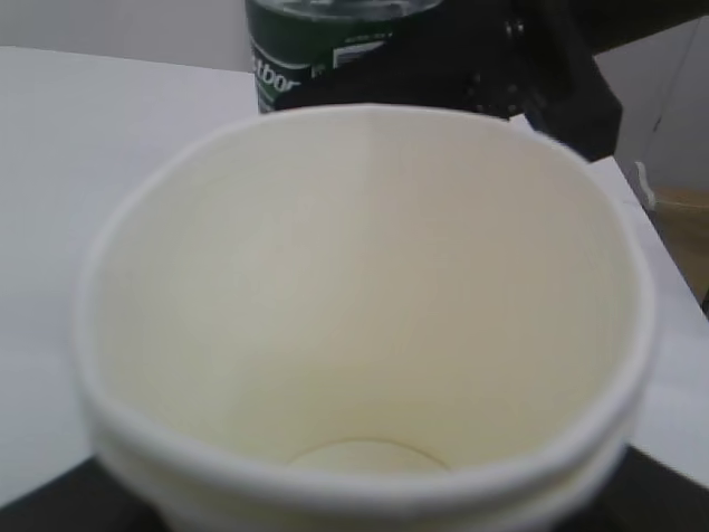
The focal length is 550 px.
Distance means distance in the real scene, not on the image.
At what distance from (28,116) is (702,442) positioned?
42.7 centimetres

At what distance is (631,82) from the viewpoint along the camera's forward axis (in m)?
1.604

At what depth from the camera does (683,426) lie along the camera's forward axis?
0.209 metres

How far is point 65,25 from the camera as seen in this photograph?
2.004 ft

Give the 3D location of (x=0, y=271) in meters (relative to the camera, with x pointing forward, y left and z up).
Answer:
(0.246, 0.157, -0.002)

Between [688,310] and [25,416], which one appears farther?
[688,310]

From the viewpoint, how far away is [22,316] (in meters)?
0.224

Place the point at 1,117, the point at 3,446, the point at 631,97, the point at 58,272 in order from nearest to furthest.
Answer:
1. the point at 3,446
2. the point at 58,272
3. the point at 1,117
4. the point at 631,97

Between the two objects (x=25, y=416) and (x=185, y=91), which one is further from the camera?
(x=185, y=91)

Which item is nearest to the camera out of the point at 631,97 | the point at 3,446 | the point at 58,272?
the point at 3,446

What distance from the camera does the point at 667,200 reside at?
1.837m

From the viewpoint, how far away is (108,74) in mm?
462

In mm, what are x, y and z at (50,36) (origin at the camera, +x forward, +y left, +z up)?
(610, 339, 256)

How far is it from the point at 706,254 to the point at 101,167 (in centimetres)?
170.7

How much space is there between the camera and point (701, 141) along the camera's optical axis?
168.5 centimetres

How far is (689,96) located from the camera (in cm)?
160.8

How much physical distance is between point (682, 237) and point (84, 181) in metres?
1.751

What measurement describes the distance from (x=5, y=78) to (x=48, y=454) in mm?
375

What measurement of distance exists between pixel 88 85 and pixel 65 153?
126 mm

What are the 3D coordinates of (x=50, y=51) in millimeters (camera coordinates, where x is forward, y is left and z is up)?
(495, 274, 193)

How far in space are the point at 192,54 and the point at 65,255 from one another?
483 millimetres

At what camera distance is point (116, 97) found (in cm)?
42.0
